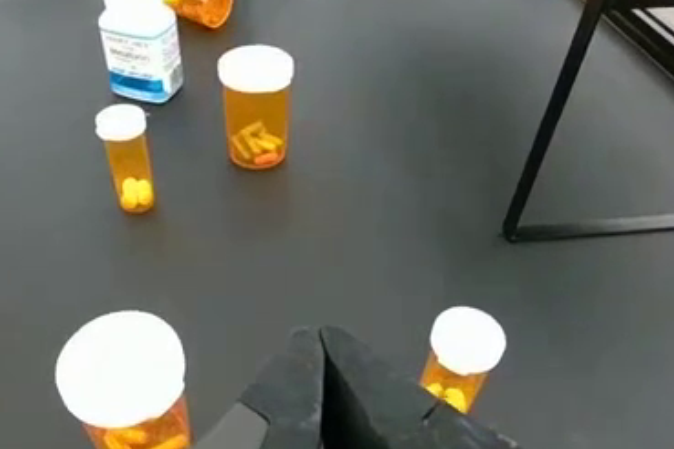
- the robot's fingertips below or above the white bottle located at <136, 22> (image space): below
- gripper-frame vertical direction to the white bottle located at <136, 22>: up
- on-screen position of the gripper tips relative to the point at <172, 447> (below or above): above
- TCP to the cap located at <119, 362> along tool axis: 9.1 cm
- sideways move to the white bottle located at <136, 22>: left: 9.6 cm
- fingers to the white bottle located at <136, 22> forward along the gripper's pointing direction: 33.6 cm
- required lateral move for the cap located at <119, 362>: left
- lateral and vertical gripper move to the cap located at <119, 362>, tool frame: left: 6.1 cm and down: 5.9 cm
